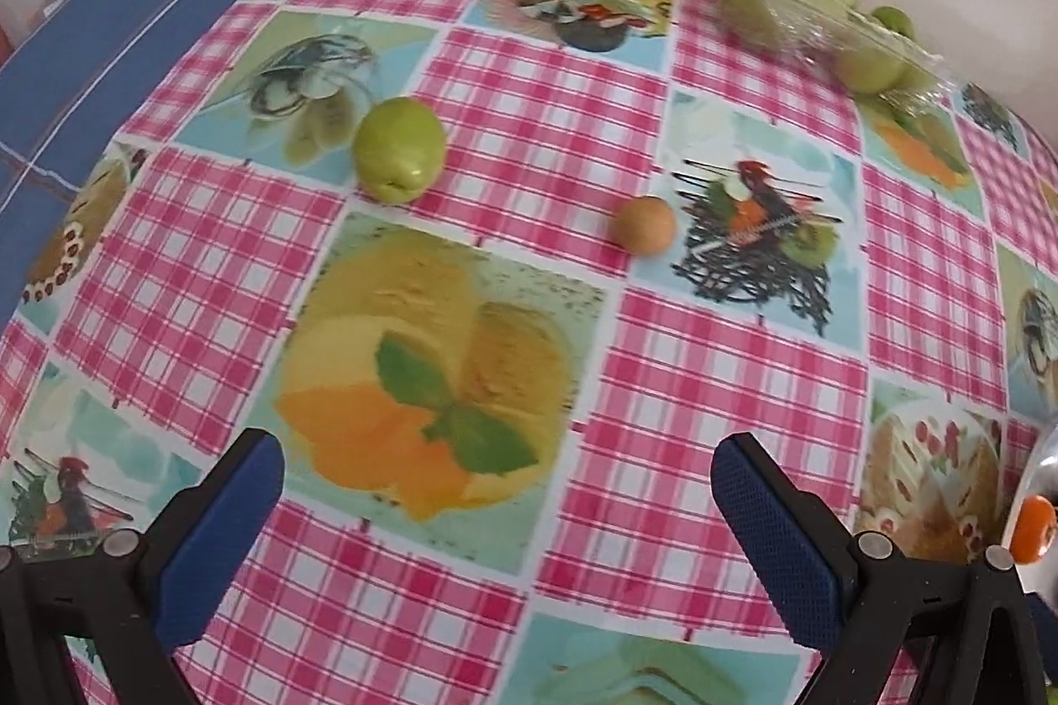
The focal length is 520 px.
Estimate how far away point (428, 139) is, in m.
0.195
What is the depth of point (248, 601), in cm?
14.3
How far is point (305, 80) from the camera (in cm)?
24.8
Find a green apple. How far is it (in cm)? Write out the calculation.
Position in the image: (402, 139)
Opposite edges: (351, 150), (445, 150)
Span in pixels = 445 − 351 = 94 px
Real span ≈ 3.7 cm
Distance = focal length × real span / span in pixels = 520 × 3.7 / 94 = 20.5 cm
